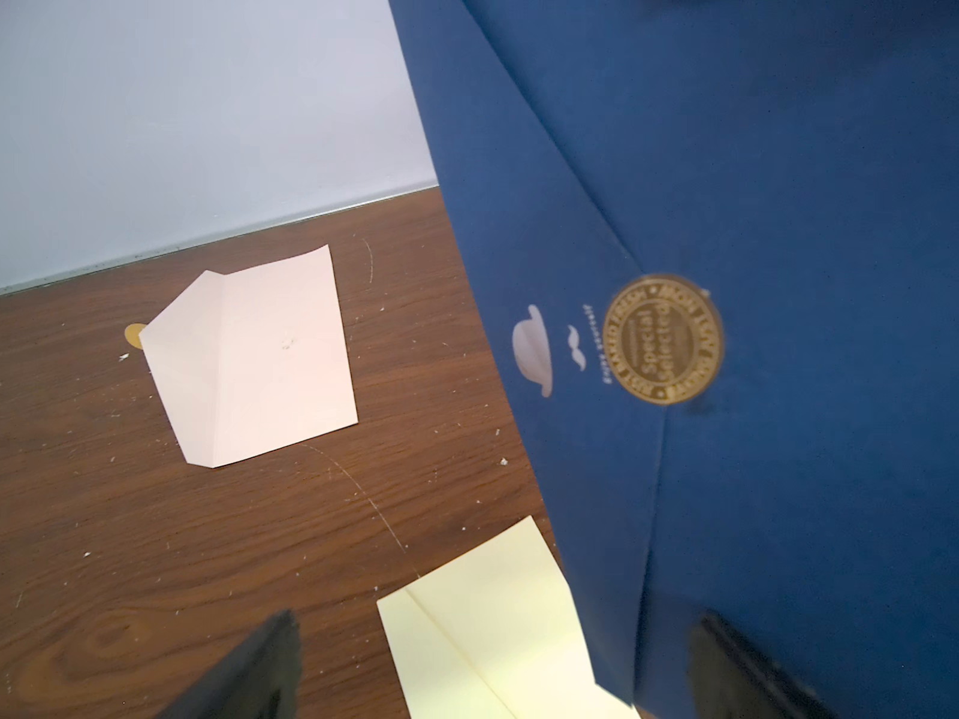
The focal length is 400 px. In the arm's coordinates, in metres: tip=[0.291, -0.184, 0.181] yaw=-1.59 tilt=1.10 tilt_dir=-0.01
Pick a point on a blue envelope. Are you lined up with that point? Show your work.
Blue envelope: pixel (811, 156)
Where the gripper would land, going straight down: (495, 672)
Gap right in the image: about 0.043 m
Gap up in the image: about 0.037 m
Image right, in the arm's axes = (cos(yaw), sin(yaw)) = (cos(-1.59), sin(-1.59)) = (-0.019, -1.000)
Image up, in the arm's axes = (-sin(yaw), cos(yaw)) = (1.000, -0.019)
Move = gap right * image right + gap up * image up = 0.043 * (-0.019, -1.000) + 0.037 * (1.000, -0.019) = (0.036, -0.044) m
Goal = tip + move = (0.291, -0.184) + (0.036, -0.044) = (0.327, -0.228) m
Distance to move = sqrt(0.036^2 + (-0.044)^2) = 0.057 m
Lined up (within 0.02 m)? 0.057 >= 0.02, so no
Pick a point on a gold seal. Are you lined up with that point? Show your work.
Gold seal: pixel (663, 338)
Where the gripper would land, going straight down: (495, 672)
Gap right in the image: about 0.032 m
Gap up in the image: about 0.034 m
Image right, in the arm's axes = (cos(yaw), sin(yaw)) = (cos(-1.59), sin(-1.59)) = (-0.019, -1.000)
Image up, in the arm's axes = (-sin(yaw), cos(yaw)) = (1.000, -0.019)
Move = gap right * image right + gap up * image up = 0.032 * (-0.019, -1.000) + 0.034 * (1.000, -0.019) = (0.033, -0.033) m
Goal = tip + move = (0.291, -0.184) + (0.033, -0.033) = (0.324, -0.217) m
Distance to move = sqrt(0.033^2 + (-0.033)^2) = 0.047 m
Lined up (within 0.02 m)? 0.047 >= 0.02, so no
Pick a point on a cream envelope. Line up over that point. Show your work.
Cream envelope: pixel (244, 348)
Where the gripper would land, going straight down: (495, 672)
Gap right in the image: about -0.226 m
Gap up in the image: about 0.232 m
Image right, in the arm's axes = (cos(yaw), sin(yaw)) = (cos(-1.59), sin(-1.59)) = (-0.019, -1.000)
Image up, in the arm's axes = (-sin(yaw), cos(yaw)) = (1.000, -0.019)
Move = gap right * image right + gap up * image up = -0.226 * (-0.019, -1.000) + 0.232 * (1.000, -0.019) = (0.236, 0.222) m
Goal = tip + move = (0.291, -0.184) + (0.236, 0.222) = (0.527, 0.038) m
Distance to move = sqrt(0.236^2 + 0.222^2) = 0.324 m
Lined up to begin with (within 0.02 m)? 0.324 >= 0.02, so no
